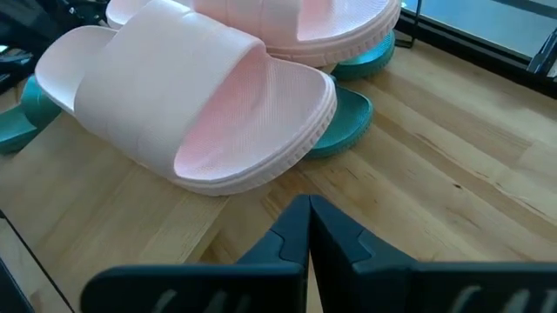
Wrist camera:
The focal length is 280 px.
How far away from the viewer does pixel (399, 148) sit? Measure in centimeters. 31.2 centimeters.
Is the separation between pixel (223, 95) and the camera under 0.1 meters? No.
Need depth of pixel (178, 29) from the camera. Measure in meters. 0.157 meters.
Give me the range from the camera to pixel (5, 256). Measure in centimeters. 18.8 centimeters.
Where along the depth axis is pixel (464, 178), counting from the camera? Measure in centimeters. 28.0 centimeters.
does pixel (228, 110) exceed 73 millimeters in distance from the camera Yes.
